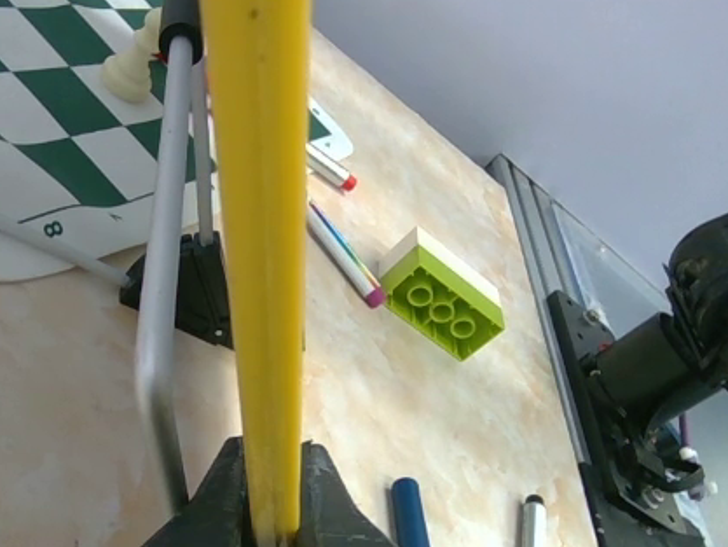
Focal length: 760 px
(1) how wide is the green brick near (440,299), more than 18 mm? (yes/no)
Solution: yes
